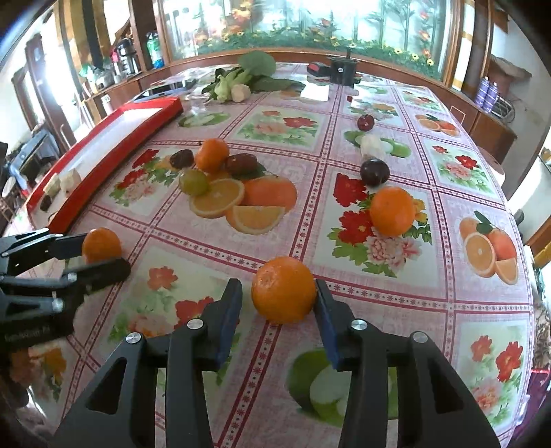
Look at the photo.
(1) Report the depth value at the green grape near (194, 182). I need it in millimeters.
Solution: 167 mm
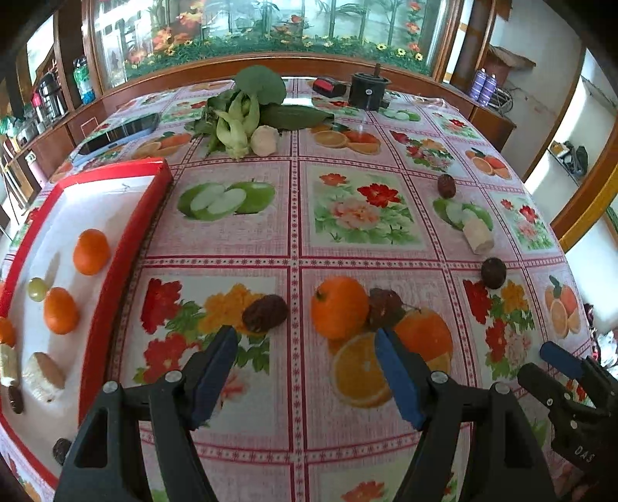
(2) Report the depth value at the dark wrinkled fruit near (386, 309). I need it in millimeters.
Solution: 130 mm
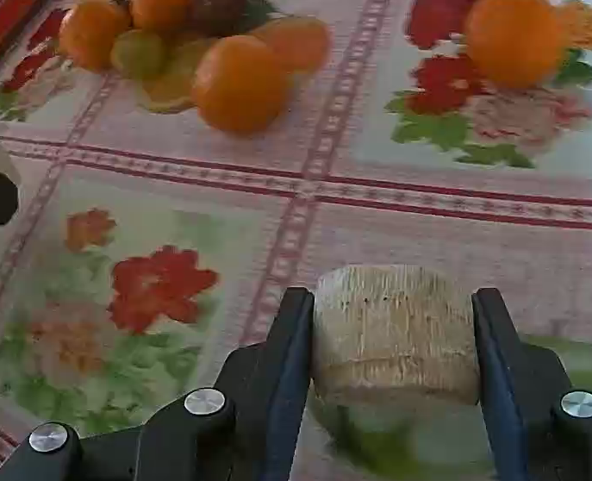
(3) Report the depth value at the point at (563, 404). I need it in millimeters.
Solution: 74 mm
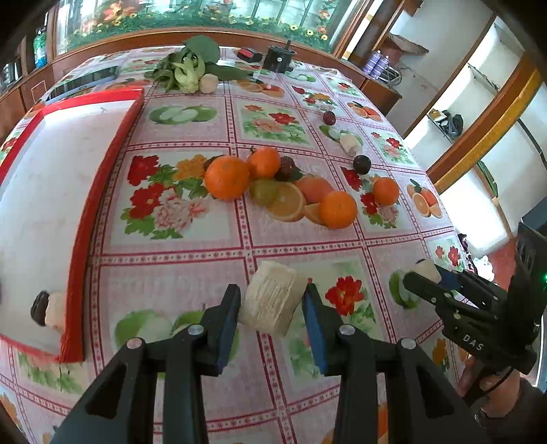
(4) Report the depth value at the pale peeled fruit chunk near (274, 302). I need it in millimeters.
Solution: 101 mm
